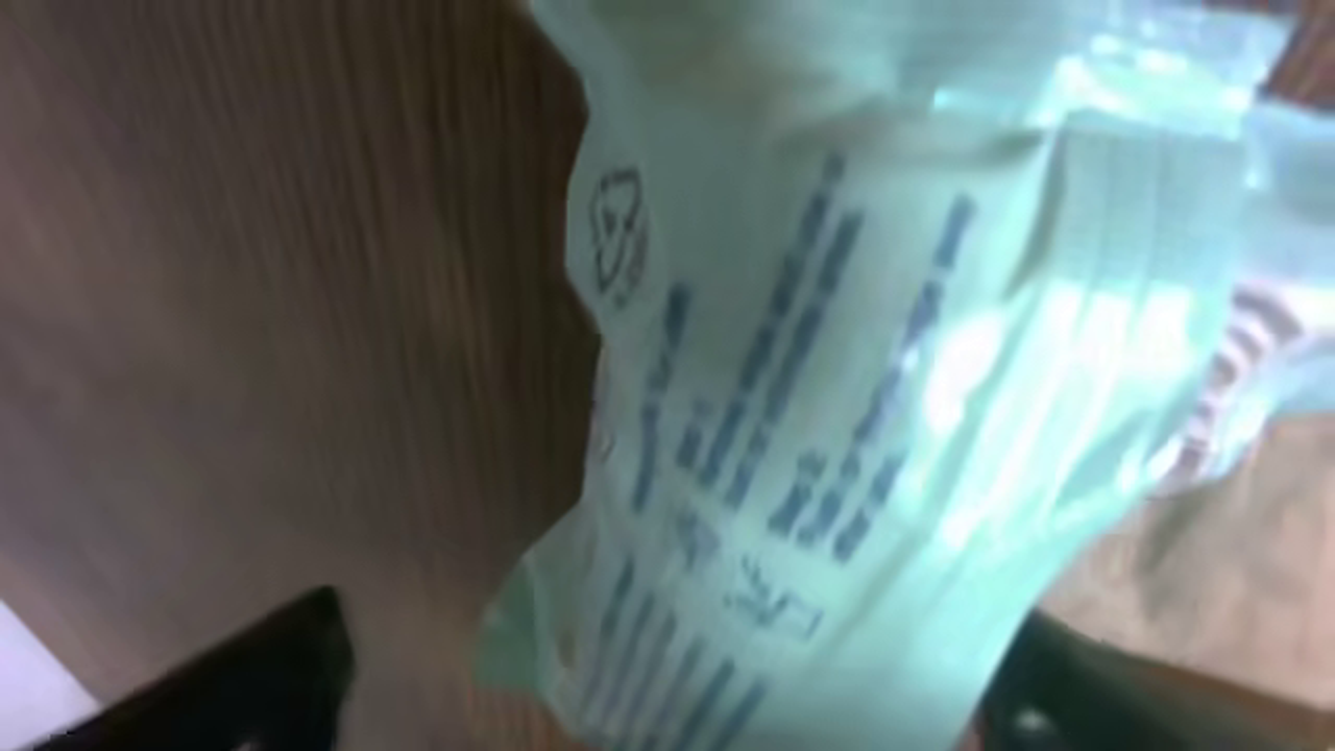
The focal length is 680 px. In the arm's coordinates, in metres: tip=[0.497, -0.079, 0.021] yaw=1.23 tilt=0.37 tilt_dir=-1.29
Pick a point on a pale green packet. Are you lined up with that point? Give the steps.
Pale green packet: pixel (906, 190)
Going straight down, the gripper lands at: (707, 490)
Offset right in the picture ≈ 0.020 m
Offset up in the picture ≈ 0.071 m
Picture right, in the arm's axes = (cos(yaw), sin(yaw)) = (cos(1.23), sin(1.23)) = (0.334, 0.942)
Picture up, in the arm's axes = (-sin(yaw), cos(yaw)) = (-0.942, 0.334)
Move = offset right × picture right + offset up × picture up = 0.020 × (0.334, 0.942) + 0.071 × (-0.942, 0.334) = (-0.060, 0.043) m
New position = tip + move = (0.497, -0.079) + (-0.060, 0.043) = (0.437, -0.036) m
Distance to move = √((-0.060)² + 0.043²) = 0.074 m
Lined up (within 0.02 m)? 0.074 ≥ 0.02, so no
